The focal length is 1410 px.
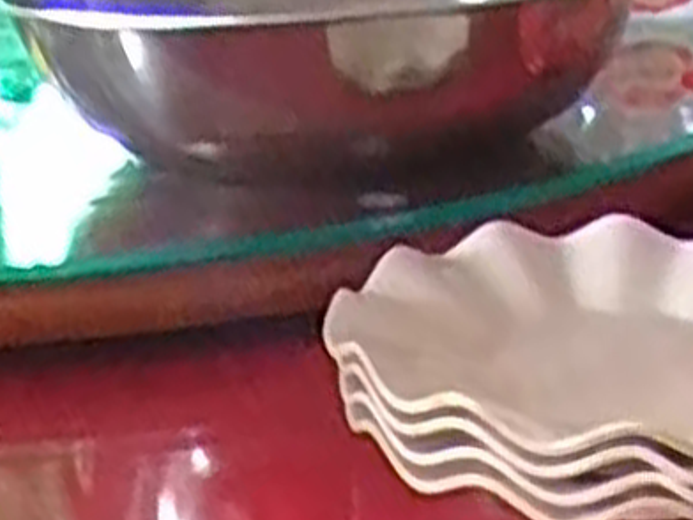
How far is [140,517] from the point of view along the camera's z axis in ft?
2.60

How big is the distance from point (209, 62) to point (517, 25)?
131 mm

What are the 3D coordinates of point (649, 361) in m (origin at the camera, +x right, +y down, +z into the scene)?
(0.108, 0.036, 0.502)

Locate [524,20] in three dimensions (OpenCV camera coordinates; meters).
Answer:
(0.075, -0.101, 0.596)

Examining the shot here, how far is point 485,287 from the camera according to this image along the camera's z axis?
527 mm

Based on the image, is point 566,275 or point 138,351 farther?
point 138,351

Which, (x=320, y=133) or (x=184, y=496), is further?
(x=184, y=496)

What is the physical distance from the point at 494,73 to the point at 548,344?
0.15 m

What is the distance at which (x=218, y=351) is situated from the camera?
61.5cm

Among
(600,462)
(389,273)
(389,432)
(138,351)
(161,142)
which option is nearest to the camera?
(600,462)

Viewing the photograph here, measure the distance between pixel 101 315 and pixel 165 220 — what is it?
146 millimetres

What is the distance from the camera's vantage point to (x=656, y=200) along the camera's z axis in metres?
0.65

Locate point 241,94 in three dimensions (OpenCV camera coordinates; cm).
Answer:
(-4.4, -7.0, 59.4)

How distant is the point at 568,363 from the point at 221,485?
0.27m

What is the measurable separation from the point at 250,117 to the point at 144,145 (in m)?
0.09

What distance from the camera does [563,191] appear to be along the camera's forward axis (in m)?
0.63

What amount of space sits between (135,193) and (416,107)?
0.17 meters

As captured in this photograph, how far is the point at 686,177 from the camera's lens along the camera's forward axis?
2.145 ft

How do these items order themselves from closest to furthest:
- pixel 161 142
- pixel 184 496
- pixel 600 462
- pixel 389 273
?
pixel 600 462
pixel 389 273
pixel 161 142
pixel 184 496

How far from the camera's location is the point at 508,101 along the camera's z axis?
63.8 centimetres

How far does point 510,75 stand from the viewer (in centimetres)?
61.9

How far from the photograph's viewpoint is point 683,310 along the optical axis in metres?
0.51

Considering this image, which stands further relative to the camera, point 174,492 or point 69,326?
point 174,492
